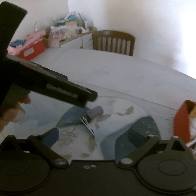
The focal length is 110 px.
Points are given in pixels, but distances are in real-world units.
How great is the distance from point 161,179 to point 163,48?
120.3 cm

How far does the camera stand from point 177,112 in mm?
234

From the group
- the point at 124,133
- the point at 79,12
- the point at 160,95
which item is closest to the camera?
the point at 124,133

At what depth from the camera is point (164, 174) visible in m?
0.04

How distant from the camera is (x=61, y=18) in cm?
95.0

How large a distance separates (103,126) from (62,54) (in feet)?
1.68

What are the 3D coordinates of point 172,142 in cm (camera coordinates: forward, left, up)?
(7.1, -6.0, -3.5)

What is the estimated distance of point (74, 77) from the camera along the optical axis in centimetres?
39.7

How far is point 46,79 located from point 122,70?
1.226 ft

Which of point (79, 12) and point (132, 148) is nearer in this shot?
point (132, 148)

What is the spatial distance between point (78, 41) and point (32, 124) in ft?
2.78

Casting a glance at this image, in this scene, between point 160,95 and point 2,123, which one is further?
point 160,95

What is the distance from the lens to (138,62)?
1.580ft

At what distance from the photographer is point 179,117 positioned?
21.4cm

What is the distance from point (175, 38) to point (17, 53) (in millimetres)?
1252

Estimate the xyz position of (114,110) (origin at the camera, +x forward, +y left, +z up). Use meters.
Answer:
(0.281, -0.041, -0.030)

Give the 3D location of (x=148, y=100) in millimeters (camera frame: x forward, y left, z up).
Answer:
(303, -148, -5)

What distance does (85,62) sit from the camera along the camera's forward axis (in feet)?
1.58

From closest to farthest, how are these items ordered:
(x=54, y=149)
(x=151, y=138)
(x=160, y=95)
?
(x=151, y=138)
(x=54, y=149)
(x=160, y=95)

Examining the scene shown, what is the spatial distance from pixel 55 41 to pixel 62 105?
2.013 ft

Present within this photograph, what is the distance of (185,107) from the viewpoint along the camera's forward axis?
7.78 inches

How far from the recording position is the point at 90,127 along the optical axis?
9.69 inches

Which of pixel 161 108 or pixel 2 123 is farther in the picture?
pixel 161 108
